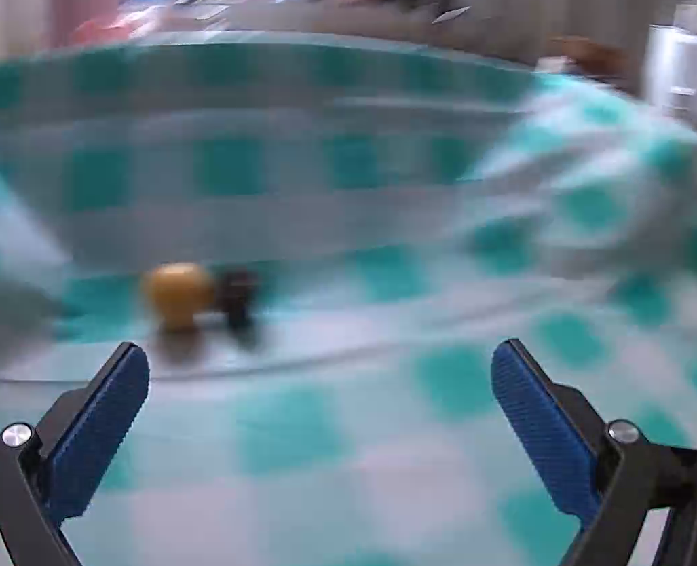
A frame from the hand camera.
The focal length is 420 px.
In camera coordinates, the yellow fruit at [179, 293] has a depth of 25.2 cm.
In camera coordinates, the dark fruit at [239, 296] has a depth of 27.2 cm.
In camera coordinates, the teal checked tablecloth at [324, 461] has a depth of 21.0 cm.
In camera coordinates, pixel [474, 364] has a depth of 27.7 cm.
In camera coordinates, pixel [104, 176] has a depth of 29.2 cm.
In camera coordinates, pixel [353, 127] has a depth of 37.7 cm.
